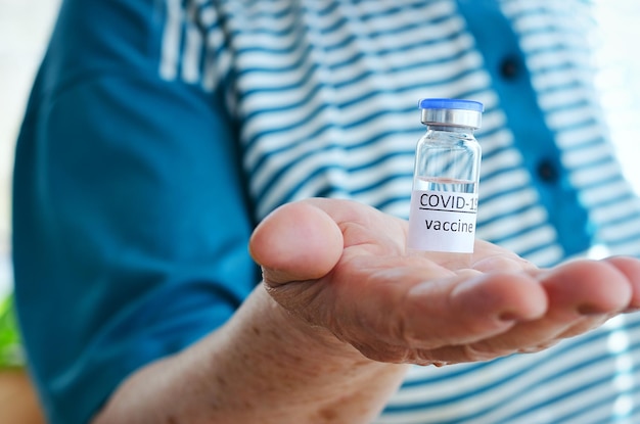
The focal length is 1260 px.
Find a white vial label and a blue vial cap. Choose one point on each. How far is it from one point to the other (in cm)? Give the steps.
White vial label: at (442, 221), depth ~ 28.5 cm
Blue vial cap: at (451, 104), depth ~ 28.5 cm
Difference across the image ~ 2.6 cm
Depth difference = 28.5 - 28.5 = 0.0 cm
Distance = sqrt(difference across the image**2 + depth difference**2) = sqrt(2.6**2 + 0.0**2) = 2.6 cm
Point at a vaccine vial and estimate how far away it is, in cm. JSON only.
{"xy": [446, 182], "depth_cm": 29.7}
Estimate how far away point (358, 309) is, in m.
0.239
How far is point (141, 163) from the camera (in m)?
0.370
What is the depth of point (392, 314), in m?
0.231
